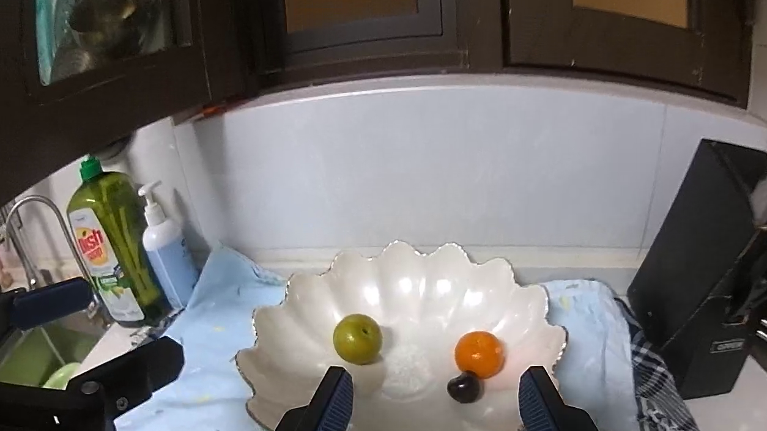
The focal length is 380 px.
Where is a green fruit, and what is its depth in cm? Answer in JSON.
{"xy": [357, 337], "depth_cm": 34.0}
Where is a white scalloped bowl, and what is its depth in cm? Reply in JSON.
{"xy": [405, 268], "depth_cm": 42.6}
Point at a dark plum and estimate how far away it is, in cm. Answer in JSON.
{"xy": [465, 388], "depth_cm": 30.8}
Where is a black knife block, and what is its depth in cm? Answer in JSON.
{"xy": [712, 272], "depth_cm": 24.2}
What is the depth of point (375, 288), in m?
0.42
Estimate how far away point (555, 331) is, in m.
0.31
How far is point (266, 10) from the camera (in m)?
0.41
